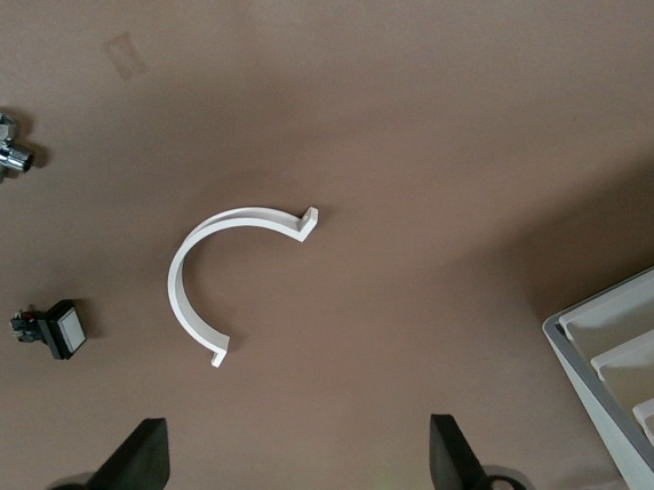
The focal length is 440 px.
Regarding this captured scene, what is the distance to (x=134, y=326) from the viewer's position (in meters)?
0.454

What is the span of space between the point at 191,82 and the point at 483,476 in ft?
1.113

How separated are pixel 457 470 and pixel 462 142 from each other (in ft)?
1.054

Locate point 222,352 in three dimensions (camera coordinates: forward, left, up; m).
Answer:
(0.448, 0.106, -0.109)

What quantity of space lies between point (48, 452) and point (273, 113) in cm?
49.6

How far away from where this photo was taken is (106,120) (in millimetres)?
362

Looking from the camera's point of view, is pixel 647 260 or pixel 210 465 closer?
pixel 647 260

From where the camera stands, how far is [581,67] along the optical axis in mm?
363

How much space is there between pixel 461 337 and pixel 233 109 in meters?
0.332

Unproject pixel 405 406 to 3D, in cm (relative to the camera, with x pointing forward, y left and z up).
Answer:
(52.9, -9.5, -19.5)

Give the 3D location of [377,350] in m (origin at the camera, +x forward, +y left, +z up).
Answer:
(0.486, -0.056, -0.116)

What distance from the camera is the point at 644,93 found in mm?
375

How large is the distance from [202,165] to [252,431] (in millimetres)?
333

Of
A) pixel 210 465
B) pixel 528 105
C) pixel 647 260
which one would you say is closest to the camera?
pixel 528 105

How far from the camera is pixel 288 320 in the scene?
0.462m

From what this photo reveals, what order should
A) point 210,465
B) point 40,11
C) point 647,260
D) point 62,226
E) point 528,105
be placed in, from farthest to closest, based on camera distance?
point 210,465, point 647,260, point 62,226, point 528,105, point 40,11

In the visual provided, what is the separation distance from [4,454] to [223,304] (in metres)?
0.354

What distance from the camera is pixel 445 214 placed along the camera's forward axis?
1.367 ft

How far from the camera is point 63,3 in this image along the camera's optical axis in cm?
32.4

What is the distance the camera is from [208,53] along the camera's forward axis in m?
0.344

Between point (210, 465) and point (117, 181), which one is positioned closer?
point (117, 181)

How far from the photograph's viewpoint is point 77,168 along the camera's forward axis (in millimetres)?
378

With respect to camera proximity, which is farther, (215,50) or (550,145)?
(550,145)
